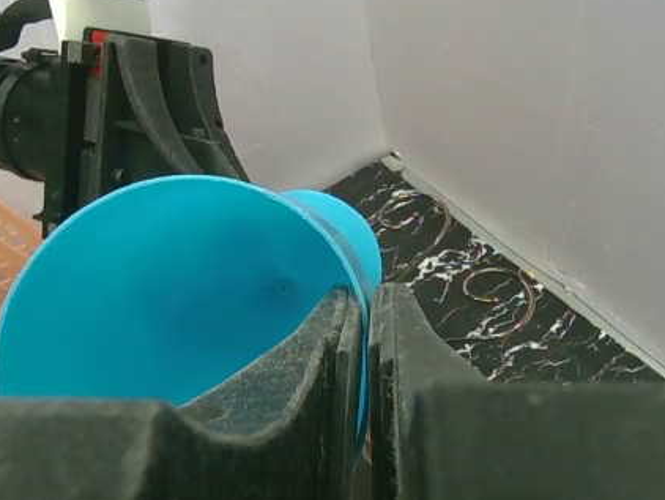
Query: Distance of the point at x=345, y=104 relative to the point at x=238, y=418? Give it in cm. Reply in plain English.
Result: Somewhere around 95.4 cm.
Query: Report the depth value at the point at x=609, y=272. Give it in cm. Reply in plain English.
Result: Around 72.6 cm.
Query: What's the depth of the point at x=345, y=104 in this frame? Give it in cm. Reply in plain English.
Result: The camera is 99.1 cm from the point at x=345, y=104.
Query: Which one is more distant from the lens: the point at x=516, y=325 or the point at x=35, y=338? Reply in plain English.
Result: The point at x=516, y=325 is more distant.
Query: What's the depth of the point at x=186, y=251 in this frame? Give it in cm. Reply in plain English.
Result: Maybe 18.4 cm.
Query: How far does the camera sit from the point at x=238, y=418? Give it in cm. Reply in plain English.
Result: Close to 7.2 cm.
